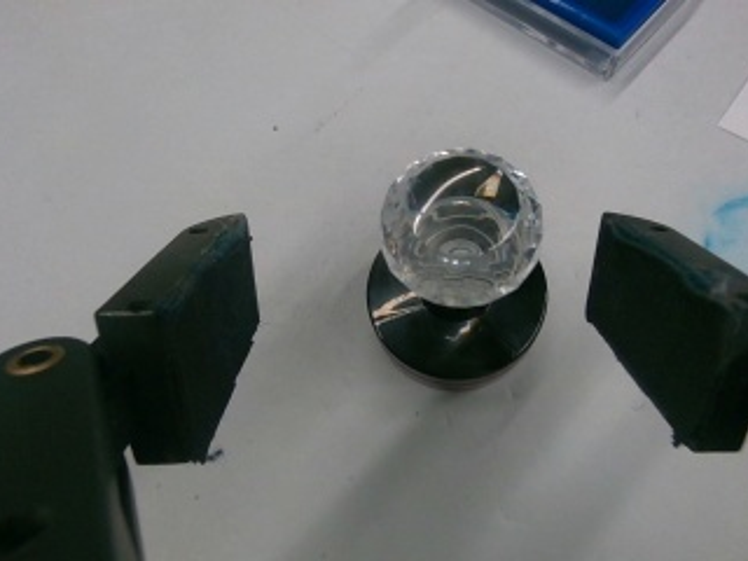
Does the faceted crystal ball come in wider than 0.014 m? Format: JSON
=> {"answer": true}
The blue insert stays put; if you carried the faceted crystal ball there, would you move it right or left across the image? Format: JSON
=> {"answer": "right"}
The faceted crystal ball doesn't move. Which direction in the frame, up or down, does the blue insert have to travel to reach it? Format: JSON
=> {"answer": "down"}
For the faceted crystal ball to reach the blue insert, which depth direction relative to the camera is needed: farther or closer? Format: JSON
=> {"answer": "farther"}
